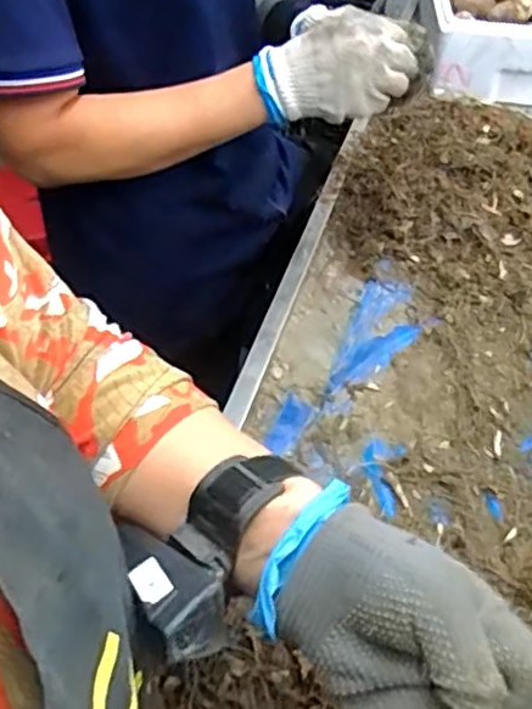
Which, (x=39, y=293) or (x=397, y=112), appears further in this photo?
(x=397, y=112)

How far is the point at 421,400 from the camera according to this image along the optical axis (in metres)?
0.604

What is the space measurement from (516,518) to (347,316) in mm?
259

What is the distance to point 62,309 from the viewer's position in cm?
37.2

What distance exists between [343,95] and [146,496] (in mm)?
394

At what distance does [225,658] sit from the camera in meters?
0.430

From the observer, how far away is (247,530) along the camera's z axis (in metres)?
0.335

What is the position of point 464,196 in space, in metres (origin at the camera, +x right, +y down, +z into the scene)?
(0.236, -0.187, 0.772)

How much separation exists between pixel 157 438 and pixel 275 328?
305mm

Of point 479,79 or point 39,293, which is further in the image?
point 479,79

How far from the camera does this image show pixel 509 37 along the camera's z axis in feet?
3.154

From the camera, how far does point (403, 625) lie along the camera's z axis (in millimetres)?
282

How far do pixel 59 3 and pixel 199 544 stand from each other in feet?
1.456

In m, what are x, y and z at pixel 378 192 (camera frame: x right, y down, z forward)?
(0.139, -0.198, 0.810)

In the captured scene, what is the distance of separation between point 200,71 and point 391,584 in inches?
20.16

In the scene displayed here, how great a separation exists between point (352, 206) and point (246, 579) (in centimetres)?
56.1

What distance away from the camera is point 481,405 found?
58.8 cm

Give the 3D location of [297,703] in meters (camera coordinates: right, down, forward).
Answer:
(0.022, 0.194, 0.411)

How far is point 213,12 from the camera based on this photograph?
0.633m

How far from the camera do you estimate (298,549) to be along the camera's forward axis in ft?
1.044
